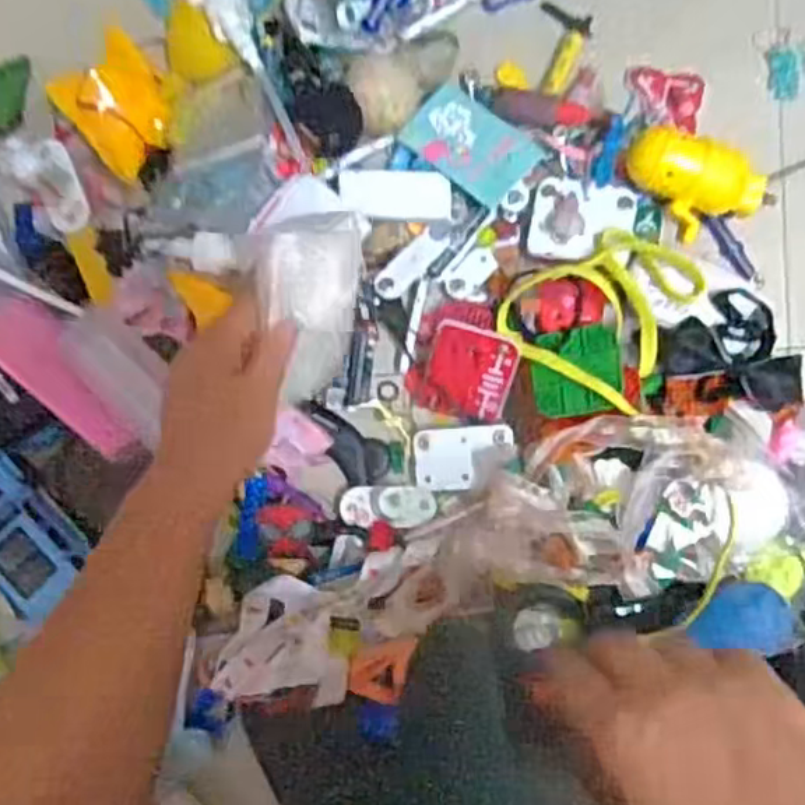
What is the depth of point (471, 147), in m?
0.627
